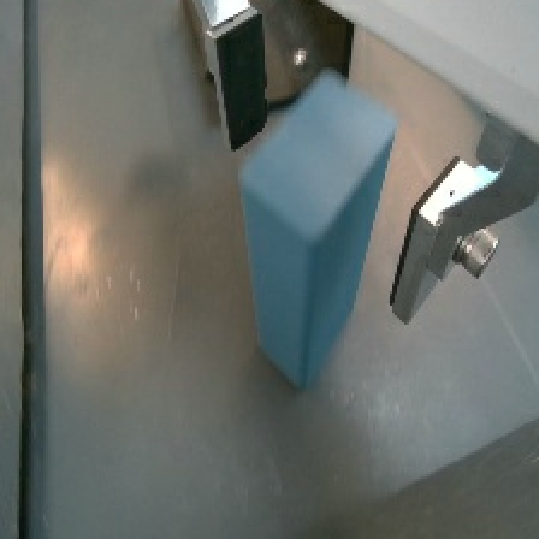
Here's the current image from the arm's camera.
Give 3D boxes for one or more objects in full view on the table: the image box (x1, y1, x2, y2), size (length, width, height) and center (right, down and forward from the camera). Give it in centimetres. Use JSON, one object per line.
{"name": "blue rectangular block", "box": [241, 72, 397, 387], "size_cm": [5.0, 3.4, 10.1], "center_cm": [1.9, -0.1, 16.3]}

